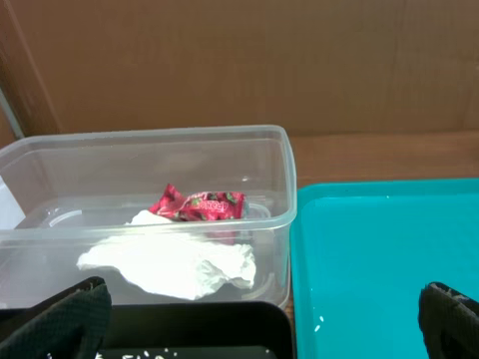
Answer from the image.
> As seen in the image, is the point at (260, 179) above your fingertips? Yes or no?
Yes.
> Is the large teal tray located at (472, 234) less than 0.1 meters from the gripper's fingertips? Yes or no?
No
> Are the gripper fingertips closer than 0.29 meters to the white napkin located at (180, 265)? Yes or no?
Yes
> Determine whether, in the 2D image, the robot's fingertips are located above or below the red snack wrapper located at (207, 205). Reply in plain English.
In the 2D image, the robot's fingertips are below the red snack wrapper located at (207, 205).
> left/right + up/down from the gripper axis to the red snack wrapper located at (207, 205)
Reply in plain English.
To line the gripper up with the red snack wrapper located at (207, 205) in its own frame, it should move 0.061 meters left and 0.097 meters down.
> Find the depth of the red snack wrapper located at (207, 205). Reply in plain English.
From the viewpoint of this photo, the red snack wrapper located at (207, 205) is 0.332 meters away.
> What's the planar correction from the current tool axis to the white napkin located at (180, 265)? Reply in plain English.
In the tool frame, pointing the fingers straight at the white napkin located at (180, 265) calls for a shift of 0.076 meters left and 0.121 meters down.
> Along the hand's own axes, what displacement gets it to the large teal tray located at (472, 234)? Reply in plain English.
Measured from the fingertips in the gripper's frame, the large teal tray located at (472, 234) lies 0.226 meters right, 0.137 meters down and 0.220 meters forward.
